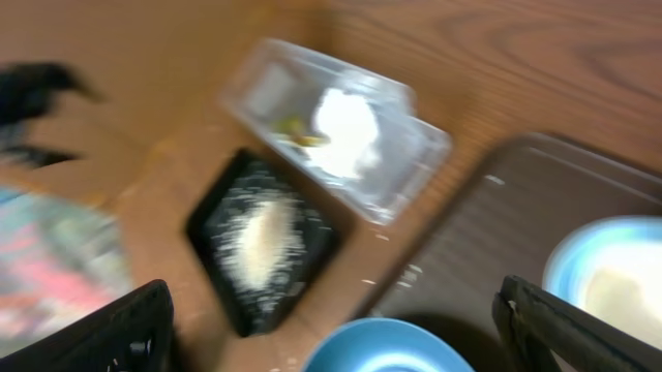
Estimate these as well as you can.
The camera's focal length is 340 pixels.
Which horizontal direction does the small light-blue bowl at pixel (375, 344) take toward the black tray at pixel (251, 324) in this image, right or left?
left
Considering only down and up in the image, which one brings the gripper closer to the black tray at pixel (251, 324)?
down
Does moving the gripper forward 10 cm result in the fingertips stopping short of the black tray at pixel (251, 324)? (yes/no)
yes
